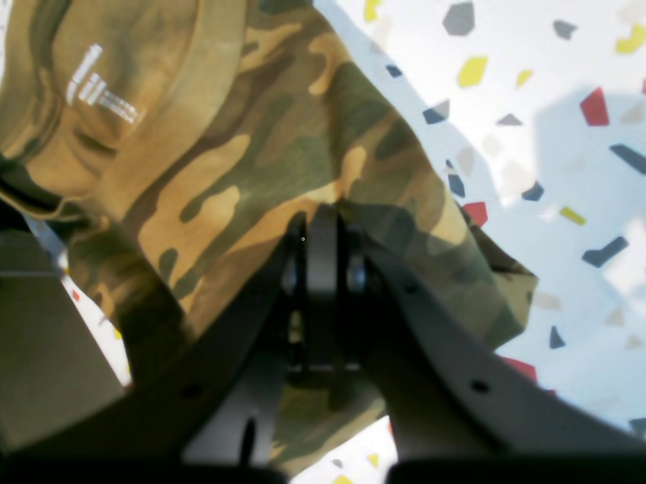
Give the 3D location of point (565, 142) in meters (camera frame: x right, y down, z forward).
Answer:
(0.099, -0.041, 0.147)

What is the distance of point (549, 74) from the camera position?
0.489ft

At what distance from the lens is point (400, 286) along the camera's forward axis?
0.272ft

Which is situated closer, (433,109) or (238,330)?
(238,330)

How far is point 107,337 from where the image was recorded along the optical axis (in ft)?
0.793

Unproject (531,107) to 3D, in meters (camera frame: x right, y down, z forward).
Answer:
(0.087, -0.056, 0.152)

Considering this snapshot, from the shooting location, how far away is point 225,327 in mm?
74

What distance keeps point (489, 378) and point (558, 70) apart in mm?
146

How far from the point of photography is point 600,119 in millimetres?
143

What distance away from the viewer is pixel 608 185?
0.466 feet

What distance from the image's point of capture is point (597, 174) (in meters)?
0.144

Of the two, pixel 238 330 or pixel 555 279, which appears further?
pixel 555 279

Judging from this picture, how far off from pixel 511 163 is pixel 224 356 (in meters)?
0.142

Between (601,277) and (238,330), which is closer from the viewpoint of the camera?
(238,330)

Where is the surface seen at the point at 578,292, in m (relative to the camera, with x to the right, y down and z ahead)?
(0.103, 0.020, 0.145)

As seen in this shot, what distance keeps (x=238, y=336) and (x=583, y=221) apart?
14.4 cm

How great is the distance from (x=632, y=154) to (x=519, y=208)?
0.045 metres

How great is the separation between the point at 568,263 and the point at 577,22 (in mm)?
97

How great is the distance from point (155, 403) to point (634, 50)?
0.640 feet

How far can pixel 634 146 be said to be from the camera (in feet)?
0.456

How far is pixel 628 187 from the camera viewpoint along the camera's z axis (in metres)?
0.140
